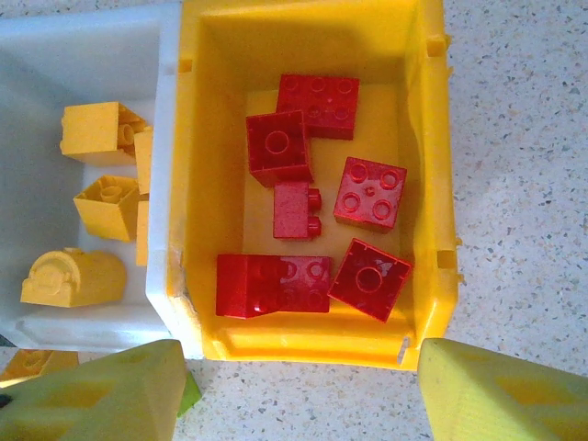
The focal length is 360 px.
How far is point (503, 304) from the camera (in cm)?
20.6
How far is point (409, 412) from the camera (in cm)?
20.8
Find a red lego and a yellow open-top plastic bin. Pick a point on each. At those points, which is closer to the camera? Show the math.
Red lego: at (327, 98), depth: about 21.1 cm
Yellow open-top plastic bin: at (237, 45), depth: about 18.8 cm
Depths: 18.8 < 21.1
Closer to the camera: yellow open-top plastic bin
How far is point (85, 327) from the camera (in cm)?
19.9
